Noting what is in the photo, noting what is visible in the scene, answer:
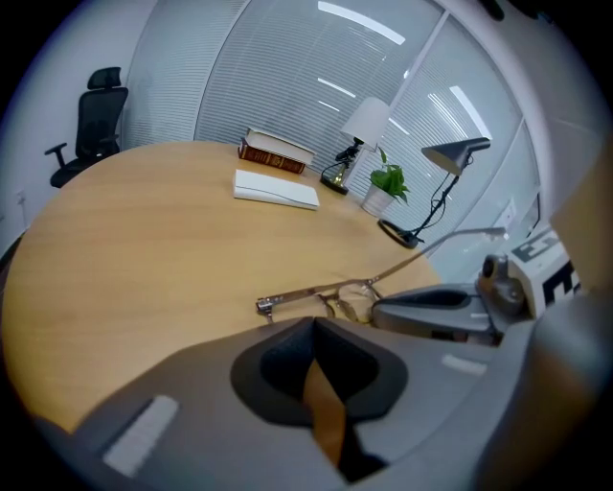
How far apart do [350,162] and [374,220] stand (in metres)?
0.258

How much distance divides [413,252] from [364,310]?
38.8 centimetres

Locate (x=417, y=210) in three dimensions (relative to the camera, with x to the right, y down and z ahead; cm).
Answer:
(80.0, -25.4, 90.6)

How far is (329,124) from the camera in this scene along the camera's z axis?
66.2cm

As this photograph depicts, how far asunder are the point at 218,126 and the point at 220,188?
888 mm

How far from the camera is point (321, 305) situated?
0.132 metres

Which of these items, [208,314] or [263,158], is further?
[263,158]

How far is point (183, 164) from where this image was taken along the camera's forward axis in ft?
0.722

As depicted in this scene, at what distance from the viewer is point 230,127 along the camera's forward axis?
0.668 metres

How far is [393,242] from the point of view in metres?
0.384

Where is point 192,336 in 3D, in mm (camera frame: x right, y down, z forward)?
(-74, 59, 68)

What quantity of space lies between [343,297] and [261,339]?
106 millimetres

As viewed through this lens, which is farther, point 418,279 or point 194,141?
point 194,141

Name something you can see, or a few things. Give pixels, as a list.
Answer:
- office chair (97,119)

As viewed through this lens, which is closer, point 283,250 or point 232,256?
point 232,256

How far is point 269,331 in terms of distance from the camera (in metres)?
0.077

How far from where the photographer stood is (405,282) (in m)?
0.238

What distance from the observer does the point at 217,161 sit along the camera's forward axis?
296mm
